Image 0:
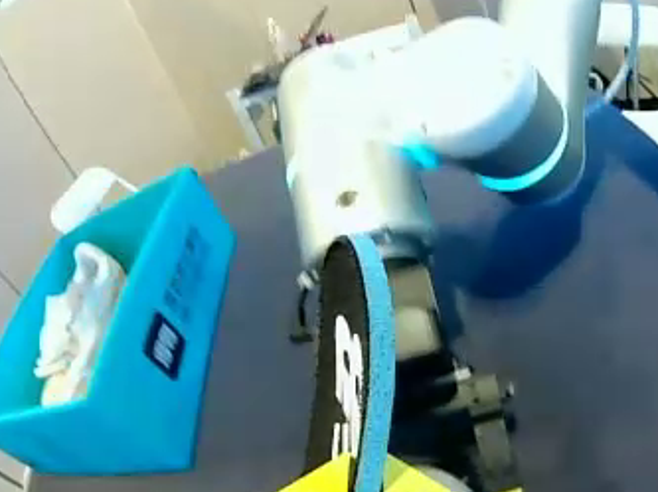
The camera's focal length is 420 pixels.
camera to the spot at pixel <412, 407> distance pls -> 9.0 inches
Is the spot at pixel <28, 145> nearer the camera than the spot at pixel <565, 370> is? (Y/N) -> N
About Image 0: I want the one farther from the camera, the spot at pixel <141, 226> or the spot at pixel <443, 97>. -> The spot at pixel <141, 226>
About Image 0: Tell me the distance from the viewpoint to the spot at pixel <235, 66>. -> 85.8 inches
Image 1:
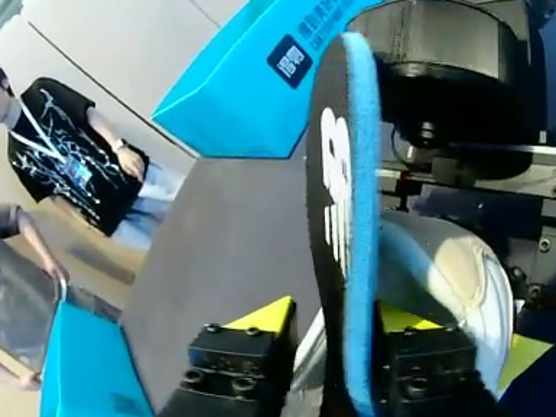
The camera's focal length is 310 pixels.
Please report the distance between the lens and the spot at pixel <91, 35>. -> 49.6 inches
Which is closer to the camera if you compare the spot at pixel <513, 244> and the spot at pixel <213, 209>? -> The spot at pixel <513, 244>
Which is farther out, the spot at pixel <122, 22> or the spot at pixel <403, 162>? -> The spot at pixel <122, 22>
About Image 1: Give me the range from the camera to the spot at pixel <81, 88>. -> 51.2 inches
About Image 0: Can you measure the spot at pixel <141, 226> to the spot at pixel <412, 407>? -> 21.2 inches
